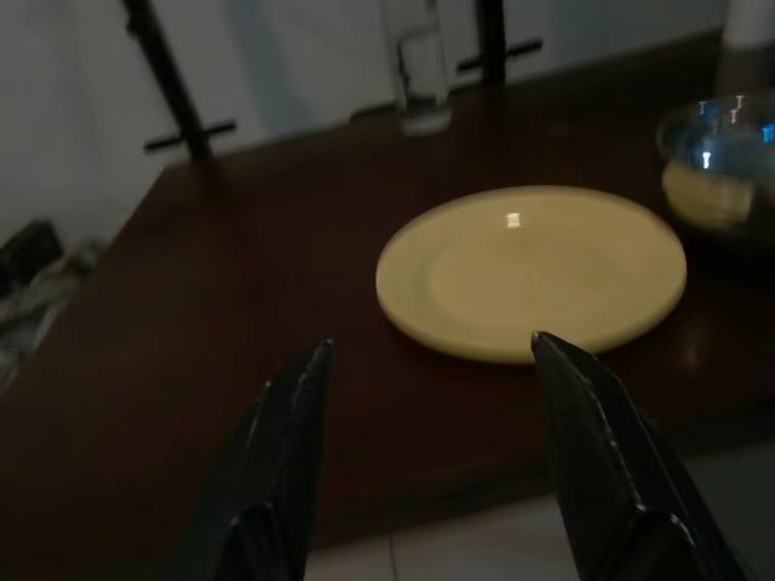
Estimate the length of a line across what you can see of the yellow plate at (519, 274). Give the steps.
Physical size ≈ 20.1 cm
Edge pixels: (378, 293), (683, 253)
Apparent size = sqrt((683 - 378)^2 + (293 - 253)^2) = 308 px
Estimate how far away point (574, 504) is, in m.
0.08
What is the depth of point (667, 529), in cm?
6.4
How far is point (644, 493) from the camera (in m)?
0.07
